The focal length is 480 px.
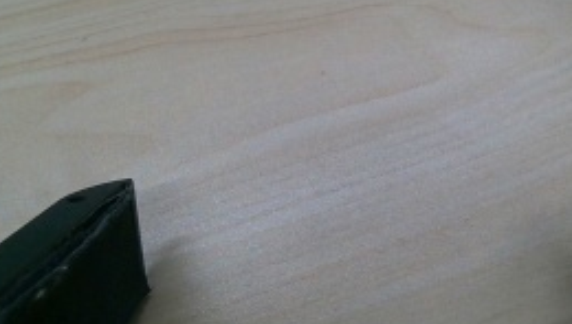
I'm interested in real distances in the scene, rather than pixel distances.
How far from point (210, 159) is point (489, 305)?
0.074 metres

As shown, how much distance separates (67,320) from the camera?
0.070 metres

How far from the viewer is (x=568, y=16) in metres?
0.133

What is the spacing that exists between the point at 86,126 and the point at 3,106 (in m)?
0.024

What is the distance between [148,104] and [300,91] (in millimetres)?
40

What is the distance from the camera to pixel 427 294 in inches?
3.99

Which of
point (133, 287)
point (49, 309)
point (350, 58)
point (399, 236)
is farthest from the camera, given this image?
point (350, 58)

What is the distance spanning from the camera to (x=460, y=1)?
0.454 feet

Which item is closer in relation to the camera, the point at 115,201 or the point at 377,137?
the point at 115,201

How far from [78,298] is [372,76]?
0.089m

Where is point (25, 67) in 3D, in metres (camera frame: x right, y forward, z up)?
(-0.071, 0.138, 0.026)

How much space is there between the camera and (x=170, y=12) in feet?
0.471

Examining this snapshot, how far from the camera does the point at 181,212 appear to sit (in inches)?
4.52

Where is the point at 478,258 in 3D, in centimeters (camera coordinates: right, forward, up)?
(4.4, 10.4, -2.2)

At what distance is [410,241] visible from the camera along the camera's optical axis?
107 mm

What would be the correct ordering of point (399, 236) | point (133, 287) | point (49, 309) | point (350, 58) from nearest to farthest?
point (49, 309)
point (133, 287)
point (399, 236)
point (350, 58)

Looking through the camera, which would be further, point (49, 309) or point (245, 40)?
point (245, 40)

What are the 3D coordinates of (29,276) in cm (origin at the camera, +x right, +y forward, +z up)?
(-3.3, 6.4, -1.5)

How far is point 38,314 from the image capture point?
2.52 inches

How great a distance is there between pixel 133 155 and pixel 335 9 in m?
0.070

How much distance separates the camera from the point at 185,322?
103mm

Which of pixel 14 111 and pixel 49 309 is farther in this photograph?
pixel 14 111
